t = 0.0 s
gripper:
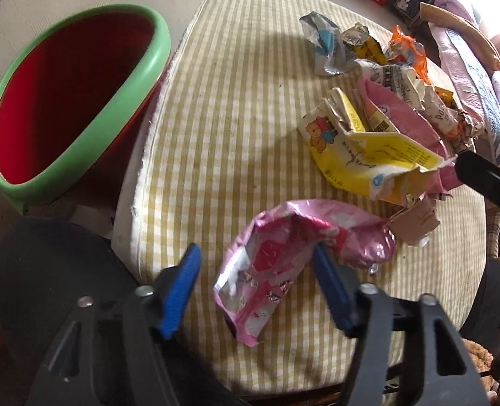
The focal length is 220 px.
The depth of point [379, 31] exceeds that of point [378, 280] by 3.6 in.
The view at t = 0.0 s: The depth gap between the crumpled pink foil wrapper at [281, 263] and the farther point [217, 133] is 1.3 in.
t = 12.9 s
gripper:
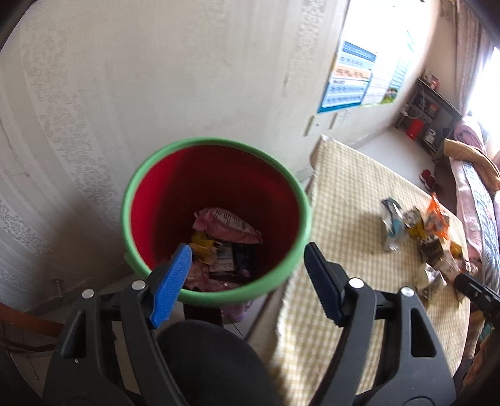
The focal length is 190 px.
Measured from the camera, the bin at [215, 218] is 15.4 in away.
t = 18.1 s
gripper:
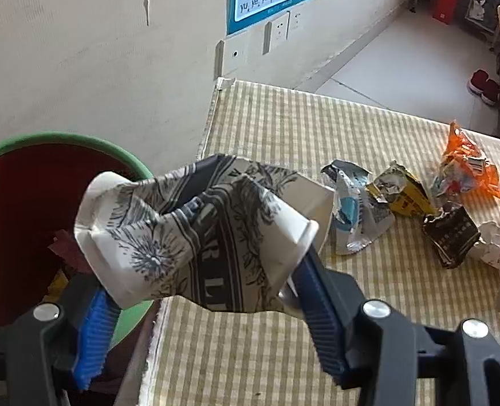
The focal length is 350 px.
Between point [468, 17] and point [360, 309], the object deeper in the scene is point [468, 17].
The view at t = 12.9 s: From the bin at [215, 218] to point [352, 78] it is 27.7 in.
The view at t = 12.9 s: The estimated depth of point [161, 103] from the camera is 11.0 in.
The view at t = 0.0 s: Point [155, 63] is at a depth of 5.1 in.
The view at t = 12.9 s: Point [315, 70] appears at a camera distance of 16.9 in.
